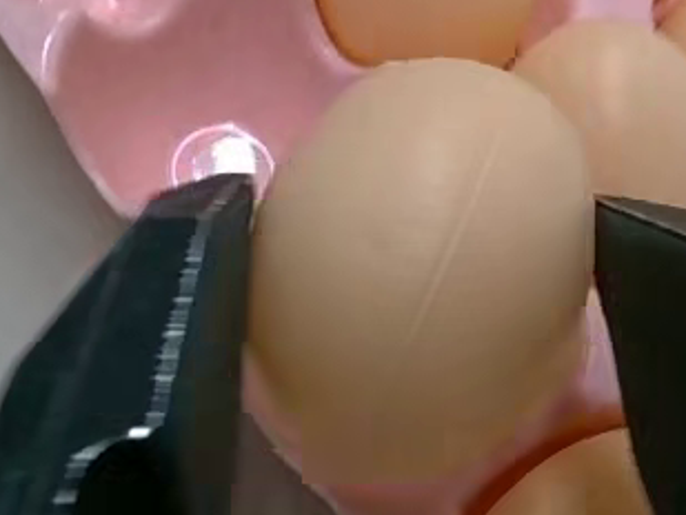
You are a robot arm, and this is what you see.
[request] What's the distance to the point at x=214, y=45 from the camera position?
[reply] Around 5.8 inches.
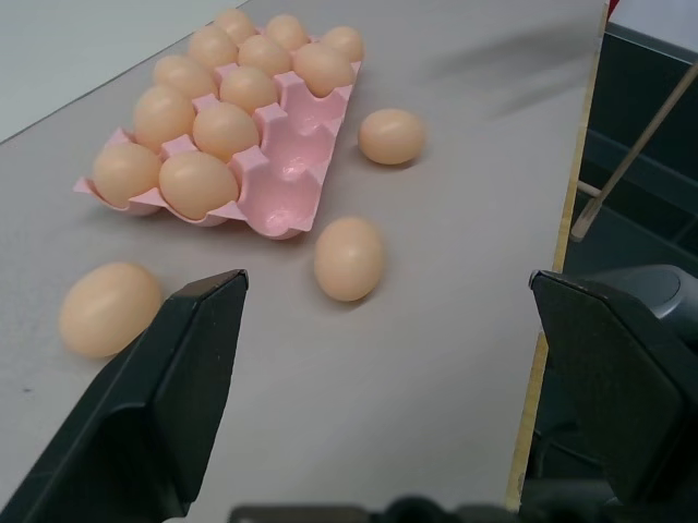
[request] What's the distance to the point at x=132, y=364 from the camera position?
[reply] Around 2.5 inches.
